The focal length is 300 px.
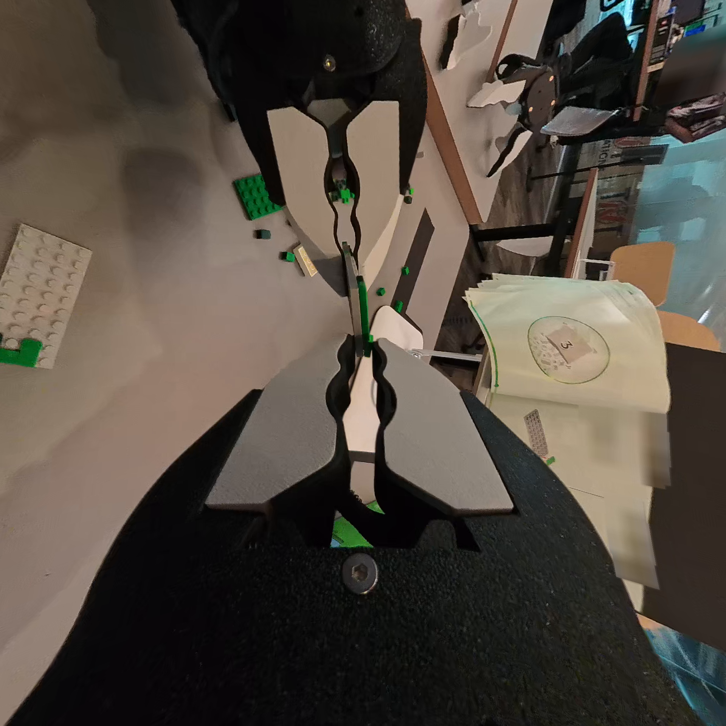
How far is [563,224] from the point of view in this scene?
1.73 meters

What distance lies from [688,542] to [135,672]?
46.2 centimetres

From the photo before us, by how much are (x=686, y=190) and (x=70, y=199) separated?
17.379ft

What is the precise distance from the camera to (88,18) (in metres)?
0.18

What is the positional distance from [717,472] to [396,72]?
0.45m

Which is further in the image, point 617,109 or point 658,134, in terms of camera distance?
point 658,134

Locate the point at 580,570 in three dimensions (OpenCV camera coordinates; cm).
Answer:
(3.8, 3.7, 5.4)

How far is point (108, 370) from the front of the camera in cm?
22.0

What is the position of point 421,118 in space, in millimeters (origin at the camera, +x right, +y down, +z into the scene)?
(29, -119, 148)

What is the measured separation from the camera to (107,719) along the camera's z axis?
1.43 inches

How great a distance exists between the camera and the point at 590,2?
128.23 inches

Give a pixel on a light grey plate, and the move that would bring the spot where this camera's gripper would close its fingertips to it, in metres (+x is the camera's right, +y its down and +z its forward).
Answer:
(39,283), offset (-0.196, -0.039, 0.041)

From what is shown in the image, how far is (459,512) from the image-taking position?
0.06m

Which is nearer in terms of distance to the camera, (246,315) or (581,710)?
(581,710)

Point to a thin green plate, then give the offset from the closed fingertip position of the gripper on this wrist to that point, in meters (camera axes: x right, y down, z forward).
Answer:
(364, 314), offset (0.000, -0.011, -0.016)

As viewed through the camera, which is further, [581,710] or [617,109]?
[617,109]

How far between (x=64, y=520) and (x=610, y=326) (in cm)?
53.0

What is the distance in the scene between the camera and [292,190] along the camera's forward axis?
0.15 m

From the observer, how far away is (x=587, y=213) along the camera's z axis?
1636 millimetres
